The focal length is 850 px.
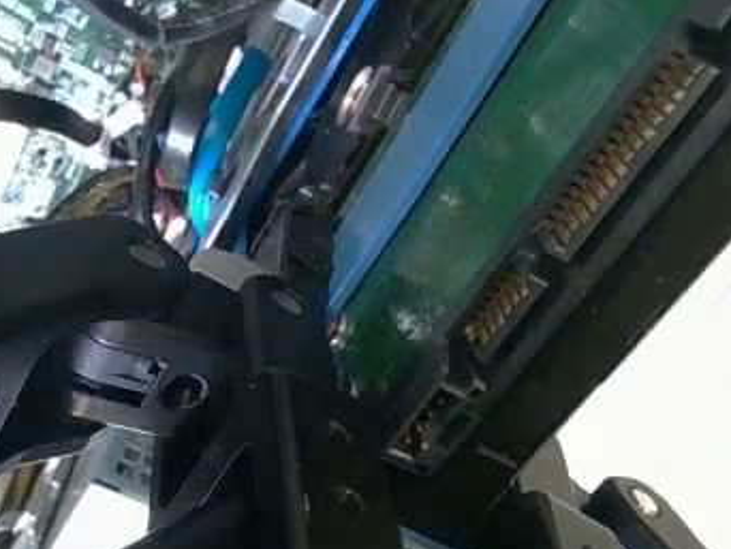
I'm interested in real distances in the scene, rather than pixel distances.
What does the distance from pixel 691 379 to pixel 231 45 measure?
288 mm

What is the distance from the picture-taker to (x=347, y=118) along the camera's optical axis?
0.547 feet

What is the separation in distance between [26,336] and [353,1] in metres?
0.110

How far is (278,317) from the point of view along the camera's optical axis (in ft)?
0.366

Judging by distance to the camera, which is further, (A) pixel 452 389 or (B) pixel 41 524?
(B) pixel 41 524

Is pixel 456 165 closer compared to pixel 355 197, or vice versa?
pixel 456 165

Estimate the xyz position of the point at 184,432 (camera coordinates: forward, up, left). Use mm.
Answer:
(107, -20, 23)

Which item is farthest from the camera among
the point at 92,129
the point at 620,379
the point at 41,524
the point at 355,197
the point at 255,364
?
the point at 620,379

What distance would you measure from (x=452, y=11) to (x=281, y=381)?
8.1 centimetres

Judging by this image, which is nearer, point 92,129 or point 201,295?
point 201,295

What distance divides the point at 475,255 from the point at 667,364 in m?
0.318

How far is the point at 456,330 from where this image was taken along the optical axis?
4.23 inches

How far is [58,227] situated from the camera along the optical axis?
0.102 metres

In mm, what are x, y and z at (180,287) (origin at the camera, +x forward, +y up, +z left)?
(108, -2, 24)

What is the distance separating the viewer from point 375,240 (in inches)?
5.18

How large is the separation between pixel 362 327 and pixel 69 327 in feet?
0.158

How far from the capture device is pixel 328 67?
176mm

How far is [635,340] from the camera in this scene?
10.0 centimetres

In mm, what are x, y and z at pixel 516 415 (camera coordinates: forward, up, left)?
(106, -18, -19)

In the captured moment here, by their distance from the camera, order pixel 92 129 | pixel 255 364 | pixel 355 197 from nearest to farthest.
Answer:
pixel 255 364 < pixel 355 197 < pixel 92 129

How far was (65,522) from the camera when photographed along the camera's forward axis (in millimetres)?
213

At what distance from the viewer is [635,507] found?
11.6 centimetres

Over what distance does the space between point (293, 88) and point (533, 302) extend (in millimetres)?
95
